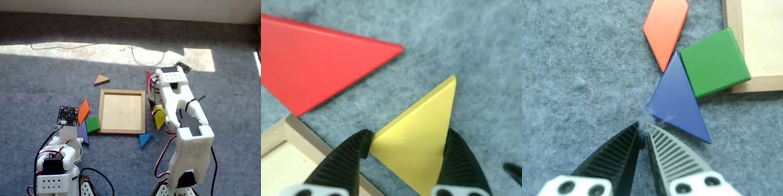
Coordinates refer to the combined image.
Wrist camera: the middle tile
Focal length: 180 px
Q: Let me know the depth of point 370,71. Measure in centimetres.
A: 8.8 cm
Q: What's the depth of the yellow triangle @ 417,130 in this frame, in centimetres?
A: 10.2 cm
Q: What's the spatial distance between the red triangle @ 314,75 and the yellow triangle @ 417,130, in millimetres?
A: 60 mm
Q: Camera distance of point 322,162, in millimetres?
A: 86 mm
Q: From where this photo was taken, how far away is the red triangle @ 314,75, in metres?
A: 0.087 m
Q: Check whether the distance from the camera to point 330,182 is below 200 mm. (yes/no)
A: yes
